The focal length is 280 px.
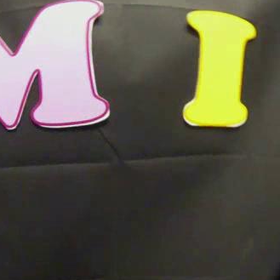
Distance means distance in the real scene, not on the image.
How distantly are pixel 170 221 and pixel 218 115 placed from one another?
304mm

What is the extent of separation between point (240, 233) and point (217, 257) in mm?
98

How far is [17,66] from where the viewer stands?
0.522 meters

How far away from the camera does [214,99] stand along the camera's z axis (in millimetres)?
598

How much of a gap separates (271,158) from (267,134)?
68mm

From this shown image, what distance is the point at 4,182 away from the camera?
55.2cm

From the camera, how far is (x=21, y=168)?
55.6cm

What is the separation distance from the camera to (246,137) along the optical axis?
62.3 cm

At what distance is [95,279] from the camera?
24.19 inches

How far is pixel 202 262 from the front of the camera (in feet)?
2.163

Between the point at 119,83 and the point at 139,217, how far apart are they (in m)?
0.341

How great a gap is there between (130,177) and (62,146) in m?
0.164

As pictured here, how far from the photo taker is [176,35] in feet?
1.834

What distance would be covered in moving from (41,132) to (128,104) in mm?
189

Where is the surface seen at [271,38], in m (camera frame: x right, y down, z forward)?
(0.309, -0.307, 0.589)

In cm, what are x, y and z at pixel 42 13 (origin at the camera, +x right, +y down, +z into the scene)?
(-19.5, -32.4, 50.8)

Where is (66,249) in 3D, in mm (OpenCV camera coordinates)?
(-176, 289, 593)

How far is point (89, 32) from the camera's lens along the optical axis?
0.533 meters
